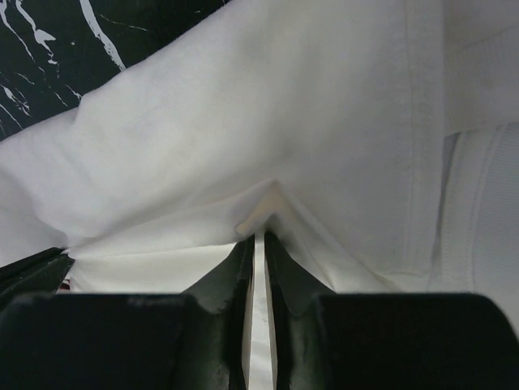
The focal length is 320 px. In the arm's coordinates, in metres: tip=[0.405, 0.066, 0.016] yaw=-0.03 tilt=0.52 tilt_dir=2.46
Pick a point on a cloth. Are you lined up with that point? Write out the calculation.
Cloth: at (298, 118)
Going straight down, the gripper lands at: (260, 238)
Gap right in the picture: about 0.015 m
Gap up in the picture: about 0.058 m
Picture right, in the arm's axes = (cos(yaw), sin(yaw)) = (cos(-0.03), sin(-0.03)) = (1.000, -0.030)
Picture up, in the arm's axes = (-sin(yaw), cos(yaw)) = (0.030, 1.000)
Move = gap right * picture right + gap up * picture up = 0.015 * (1.000, -0.030) + 0.058 * (0.030, 1.000) = (0.017, 0.058) m
Goal = tip + move = (0.405, 0.066) + (0.017, 0.058) = (0.422, 0.124) m
Distance to move = sqrt(0.017^2 + 0.058^2) = 0.060 m
Lined up (within 0.02 m)? 0.060 >= 0.02, so no
